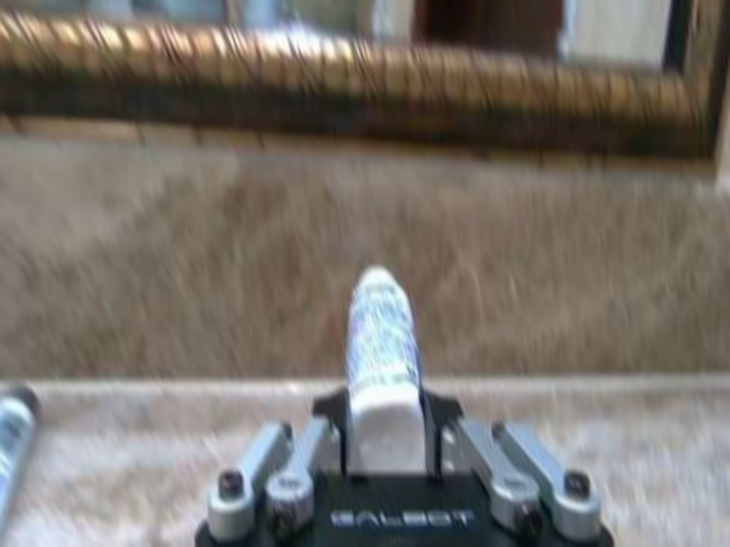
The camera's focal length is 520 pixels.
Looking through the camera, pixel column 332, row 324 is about 35.9 centimetres away.
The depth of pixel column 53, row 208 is 31.6 centimetres.
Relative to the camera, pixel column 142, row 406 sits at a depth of 32.4 centimetres.
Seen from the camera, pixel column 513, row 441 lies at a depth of 16.4 centimetres.
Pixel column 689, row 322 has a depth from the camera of 40.6 centimetres.
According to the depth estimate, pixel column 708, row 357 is 41.5 centimetres from the camera.
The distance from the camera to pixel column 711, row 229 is 39.5 centimetres.
